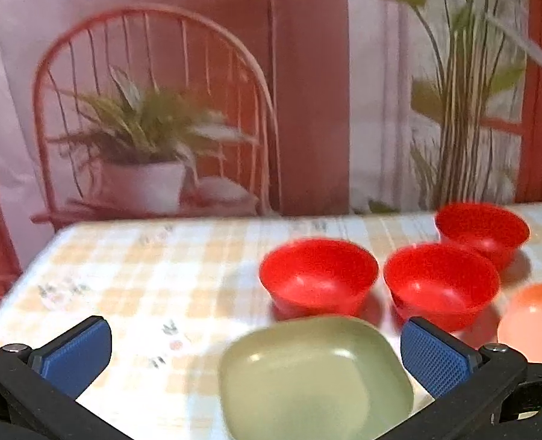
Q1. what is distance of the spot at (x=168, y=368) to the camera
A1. 40cm

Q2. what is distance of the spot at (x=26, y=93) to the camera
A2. 67cm

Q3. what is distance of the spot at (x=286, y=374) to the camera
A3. 38cm

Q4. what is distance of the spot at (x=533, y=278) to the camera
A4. 47cm

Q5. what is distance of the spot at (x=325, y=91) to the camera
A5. 65cm

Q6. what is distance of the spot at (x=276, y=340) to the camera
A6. 39cm

